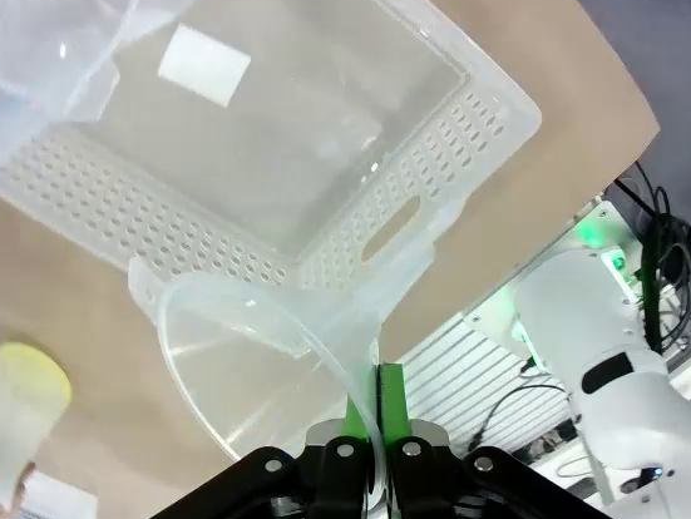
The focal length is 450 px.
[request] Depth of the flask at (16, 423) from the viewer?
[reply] 35.0 centimetres
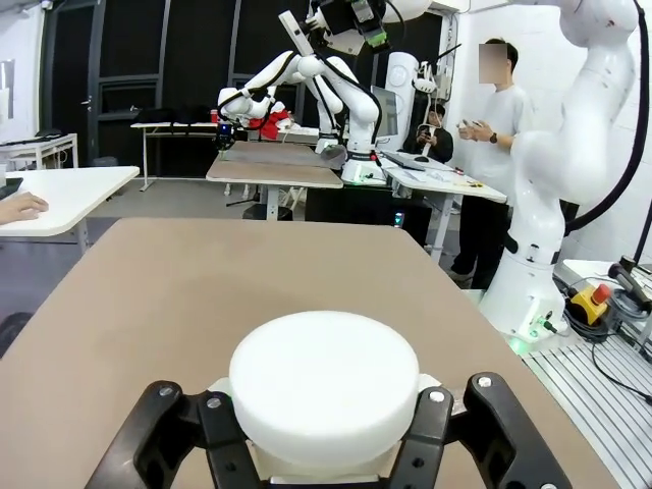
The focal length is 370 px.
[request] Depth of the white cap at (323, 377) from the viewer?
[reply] 9.3 centimetres
